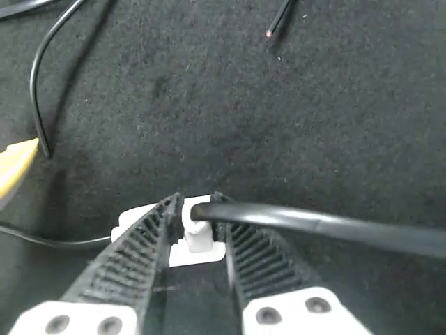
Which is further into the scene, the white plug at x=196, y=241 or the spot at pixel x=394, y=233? white plug at x=196, y=241
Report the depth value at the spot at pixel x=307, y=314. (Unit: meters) 0.075
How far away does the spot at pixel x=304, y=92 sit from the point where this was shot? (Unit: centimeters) 15.2
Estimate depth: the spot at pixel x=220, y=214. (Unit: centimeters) 9.3
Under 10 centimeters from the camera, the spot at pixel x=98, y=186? No
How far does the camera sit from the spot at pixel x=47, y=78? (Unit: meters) 0.181
